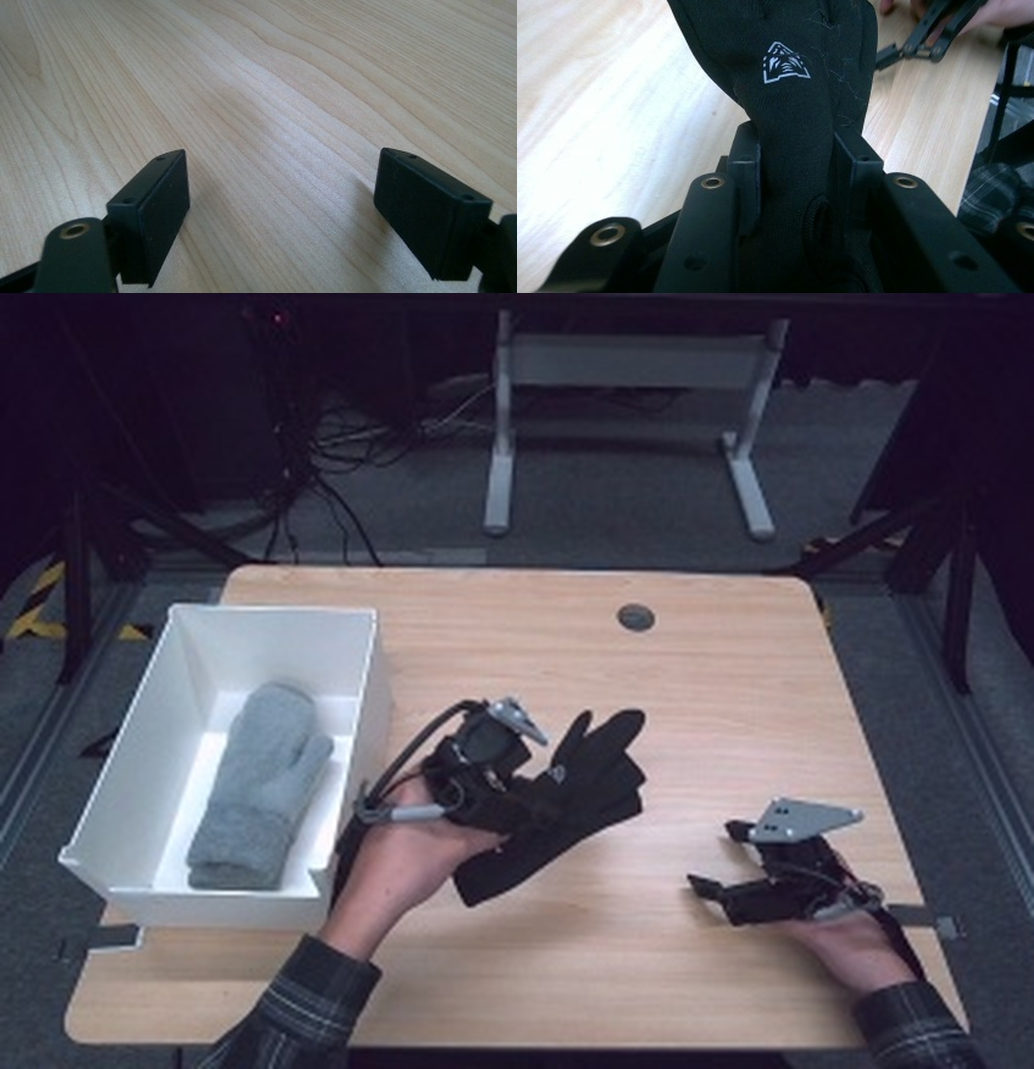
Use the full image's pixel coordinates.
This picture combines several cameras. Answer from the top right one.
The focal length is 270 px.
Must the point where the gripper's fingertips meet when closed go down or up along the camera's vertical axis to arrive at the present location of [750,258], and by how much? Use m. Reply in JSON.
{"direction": "down", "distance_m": 0.034}

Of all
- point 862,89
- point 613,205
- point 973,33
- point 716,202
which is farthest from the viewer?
point 973,33

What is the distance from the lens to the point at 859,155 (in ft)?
0.276

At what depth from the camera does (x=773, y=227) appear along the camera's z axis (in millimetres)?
85

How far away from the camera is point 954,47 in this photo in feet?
1.012

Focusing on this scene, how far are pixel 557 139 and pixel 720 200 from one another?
203 millimetres

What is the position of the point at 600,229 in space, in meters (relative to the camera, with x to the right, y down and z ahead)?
(-0.040, 0.019, 0.060)

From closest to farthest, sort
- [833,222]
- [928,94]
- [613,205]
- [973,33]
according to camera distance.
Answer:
[833,222], [613,205], [928,94], [973,33]

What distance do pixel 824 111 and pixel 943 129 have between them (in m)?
0.233

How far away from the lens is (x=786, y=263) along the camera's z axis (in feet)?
0.269

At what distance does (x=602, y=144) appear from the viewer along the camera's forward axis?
0.675 feet

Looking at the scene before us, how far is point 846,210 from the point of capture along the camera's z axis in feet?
0.284

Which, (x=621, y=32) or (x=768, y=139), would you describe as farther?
(x=621, y=32)

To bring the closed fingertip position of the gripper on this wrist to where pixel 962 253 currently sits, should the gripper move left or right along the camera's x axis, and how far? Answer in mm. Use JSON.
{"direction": "right", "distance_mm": 27}

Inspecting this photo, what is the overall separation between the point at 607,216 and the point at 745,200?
160 mm

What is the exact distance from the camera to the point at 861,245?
0.278 feet

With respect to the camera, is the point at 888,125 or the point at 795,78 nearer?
the point at 795,78

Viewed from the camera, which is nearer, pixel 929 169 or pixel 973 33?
pixel 929 169

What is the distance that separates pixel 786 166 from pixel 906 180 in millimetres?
37

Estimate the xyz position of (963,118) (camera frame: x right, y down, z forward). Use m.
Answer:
(0.200, -0.029, 0.279)

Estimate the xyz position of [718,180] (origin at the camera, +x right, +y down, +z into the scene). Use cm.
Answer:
(-1.7, 1.0, 7.7)

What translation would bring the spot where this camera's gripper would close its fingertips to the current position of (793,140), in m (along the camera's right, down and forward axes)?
(-0.004, -0.004, -0.022)

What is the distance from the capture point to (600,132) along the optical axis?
8.19 inches

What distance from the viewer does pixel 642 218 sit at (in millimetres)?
196

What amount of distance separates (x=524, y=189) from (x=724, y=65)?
191 millimetres

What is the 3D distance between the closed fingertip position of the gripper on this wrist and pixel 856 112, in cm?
3.3

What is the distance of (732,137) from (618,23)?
148 mm
